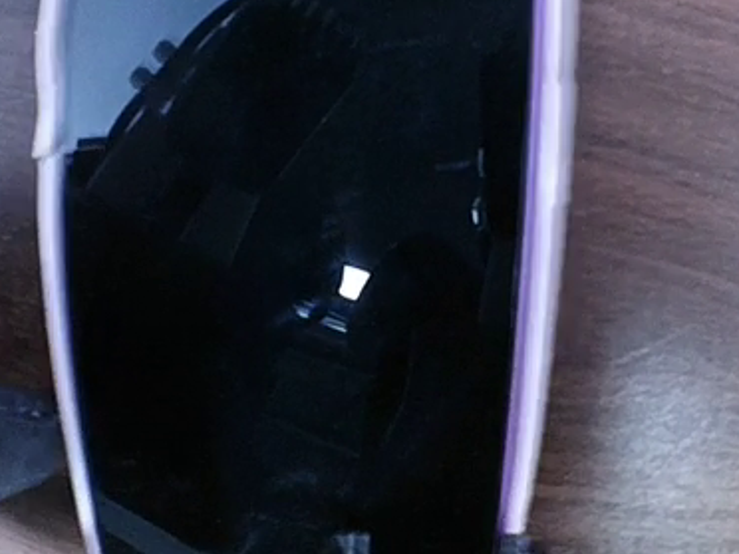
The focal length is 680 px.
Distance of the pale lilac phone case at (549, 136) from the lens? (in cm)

8

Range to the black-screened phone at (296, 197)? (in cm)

9

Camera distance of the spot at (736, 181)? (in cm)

9

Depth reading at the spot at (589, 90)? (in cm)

9

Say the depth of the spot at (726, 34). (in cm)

9

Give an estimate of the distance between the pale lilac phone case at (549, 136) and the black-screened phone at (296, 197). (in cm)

3

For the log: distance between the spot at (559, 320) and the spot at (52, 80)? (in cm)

9

